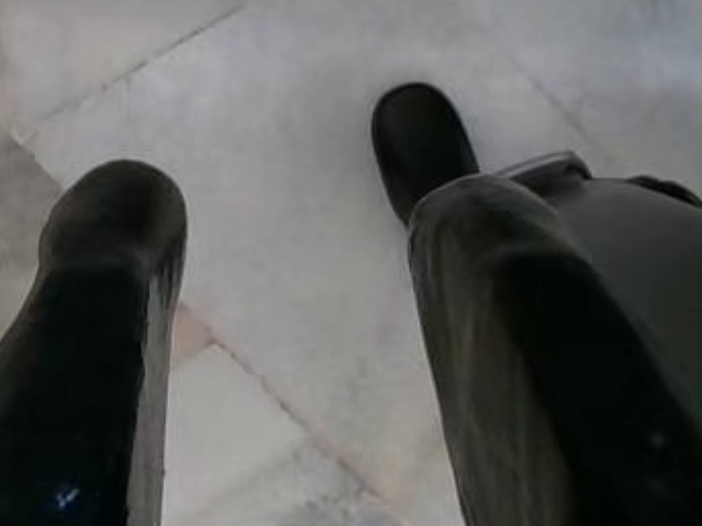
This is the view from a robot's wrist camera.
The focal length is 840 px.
What is the depth value of the spot at pixel (x=281, y=365)?
roughly 67.9 cm

Report the point-to-point distance between the spot at pixel (x=553, y=78) and the spot at pixel (x=567, y=99).
roughly 1.9 cm

How far does the spot at pixel (x=301, y=295) sit from the spot at pixel (x=700, y=97)?
roughly 33.4 cm

How far away does the spot at pixel (x=301, y=295) sit from the point where this was shot?
roughly 66.6 cm

how far away is the spot at pixel (x=700, y=97) from the camera in this shot
roughly 64.4 cm

